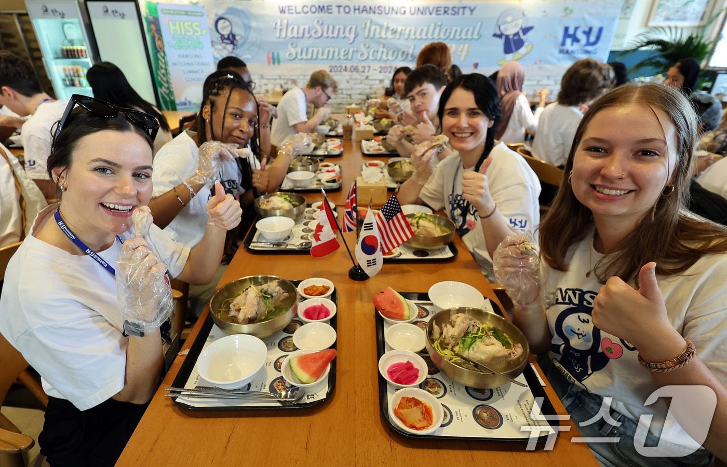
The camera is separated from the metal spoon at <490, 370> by 28.9 inches.
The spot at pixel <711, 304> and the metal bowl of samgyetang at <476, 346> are 14.9 inches apart.
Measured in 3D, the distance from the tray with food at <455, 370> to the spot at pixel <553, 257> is 14.0 inches.
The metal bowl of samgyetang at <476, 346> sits 30.8 inches from the camera.
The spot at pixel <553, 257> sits 35.3 inches from the camera.
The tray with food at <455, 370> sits 28.5 inches from the camera.
